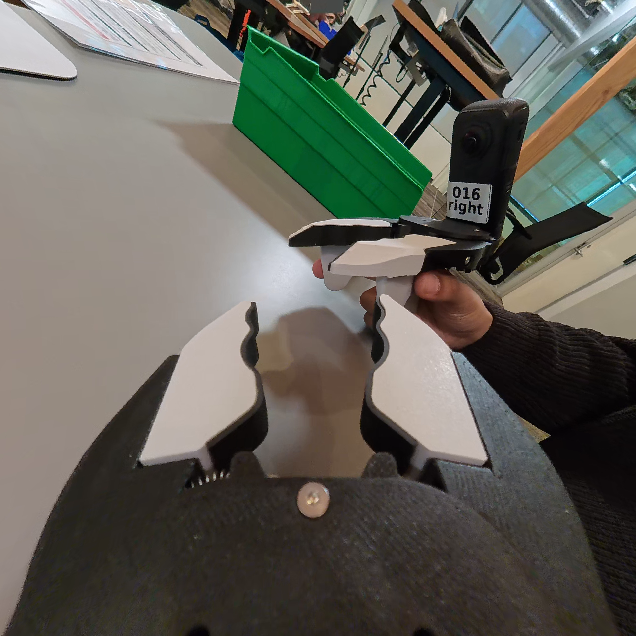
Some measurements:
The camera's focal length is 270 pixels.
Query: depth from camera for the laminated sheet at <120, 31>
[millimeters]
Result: 353mm
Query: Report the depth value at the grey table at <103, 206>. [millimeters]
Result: 187mm
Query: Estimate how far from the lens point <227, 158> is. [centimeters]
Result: 32.0cm
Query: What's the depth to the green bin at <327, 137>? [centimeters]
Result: 33.5cm
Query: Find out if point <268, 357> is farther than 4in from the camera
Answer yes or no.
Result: Yes
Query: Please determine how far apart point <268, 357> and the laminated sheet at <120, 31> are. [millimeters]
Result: 494mm
